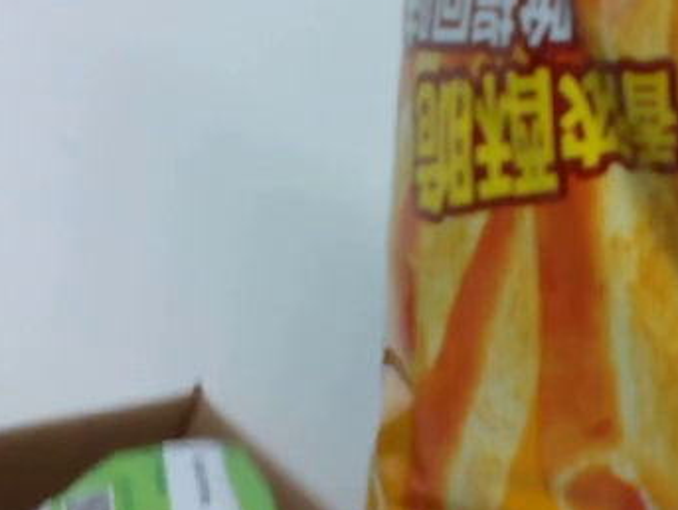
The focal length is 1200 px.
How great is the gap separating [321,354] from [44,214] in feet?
0.577

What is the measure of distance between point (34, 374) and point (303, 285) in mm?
160

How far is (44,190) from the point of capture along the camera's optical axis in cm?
58.3

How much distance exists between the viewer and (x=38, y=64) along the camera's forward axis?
0.591 m

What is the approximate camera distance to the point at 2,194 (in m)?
0.599

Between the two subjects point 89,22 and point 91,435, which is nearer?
point 91,435

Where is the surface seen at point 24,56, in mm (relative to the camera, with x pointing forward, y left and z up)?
(597, 152, 97)

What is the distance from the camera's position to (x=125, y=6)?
1.828ft

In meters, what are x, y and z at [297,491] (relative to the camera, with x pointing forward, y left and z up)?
(0.475, 0.016, -0.093)

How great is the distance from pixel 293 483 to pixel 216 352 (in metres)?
0.069

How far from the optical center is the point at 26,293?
0.582 m

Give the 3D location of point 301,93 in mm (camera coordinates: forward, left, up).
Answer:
(494, 15, 66)

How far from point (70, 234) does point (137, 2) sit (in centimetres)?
11.1

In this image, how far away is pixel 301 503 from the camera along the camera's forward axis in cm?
47.5

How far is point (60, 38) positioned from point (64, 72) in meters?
0.017

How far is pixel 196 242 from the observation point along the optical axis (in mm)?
524

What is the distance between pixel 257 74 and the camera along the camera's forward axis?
1.668 feet

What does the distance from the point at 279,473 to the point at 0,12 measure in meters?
0.279

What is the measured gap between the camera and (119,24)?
55.9 cm
